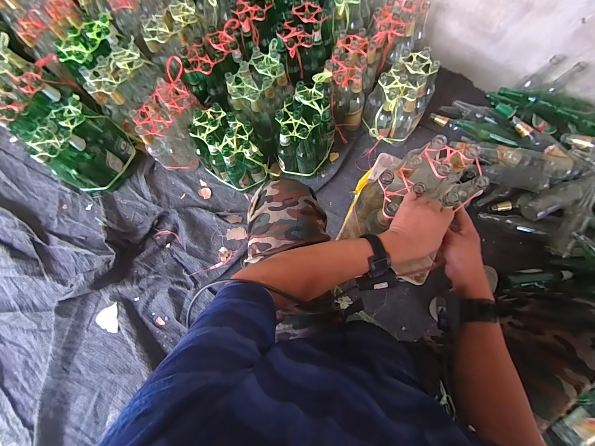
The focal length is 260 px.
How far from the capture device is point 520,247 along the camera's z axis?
1008mm

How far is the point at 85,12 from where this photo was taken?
43.01 inches

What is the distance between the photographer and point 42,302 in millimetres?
964

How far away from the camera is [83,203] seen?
41.71 inches

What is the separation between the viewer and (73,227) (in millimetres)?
1047

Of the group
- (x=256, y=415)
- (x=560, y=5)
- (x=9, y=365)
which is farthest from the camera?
(x=9, y=365)

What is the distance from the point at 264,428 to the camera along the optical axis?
0.192 metres

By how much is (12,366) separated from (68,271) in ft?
1.164

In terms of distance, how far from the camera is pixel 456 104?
1034mm

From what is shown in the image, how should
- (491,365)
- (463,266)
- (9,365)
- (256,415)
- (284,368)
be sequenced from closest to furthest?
(256,415), (284,368), (491,365), (463,266), (9,365)

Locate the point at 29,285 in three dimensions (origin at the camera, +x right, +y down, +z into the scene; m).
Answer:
(-1.019, 0.238, 0.984)

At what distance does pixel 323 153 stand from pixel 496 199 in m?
0.689

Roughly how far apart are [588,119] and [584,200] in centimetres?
29.1

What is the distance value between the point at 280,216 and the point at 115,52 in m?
0.973

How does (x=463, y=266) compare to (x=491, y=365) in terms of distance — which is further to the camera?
(x=463, y=266)

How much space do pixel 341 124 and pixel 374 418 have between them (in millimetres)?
1046

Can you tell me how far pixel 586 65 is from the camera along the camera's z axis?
0.869 metres

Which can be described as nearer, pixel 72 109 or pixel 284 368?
pixel 284 368

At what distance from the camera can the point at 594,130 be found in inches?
36.78

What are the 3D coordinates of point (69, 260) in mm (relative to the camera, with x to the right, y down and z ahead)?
(-879, 145, 998)

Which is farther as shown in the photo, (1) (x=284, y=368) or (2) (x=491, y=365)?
(2) (x=491, y=365)

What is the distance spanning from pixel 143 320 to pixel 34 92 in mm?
896

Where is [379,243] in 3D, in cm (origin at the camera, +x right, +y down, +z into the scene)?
(14.0, 3.5, 44.4)
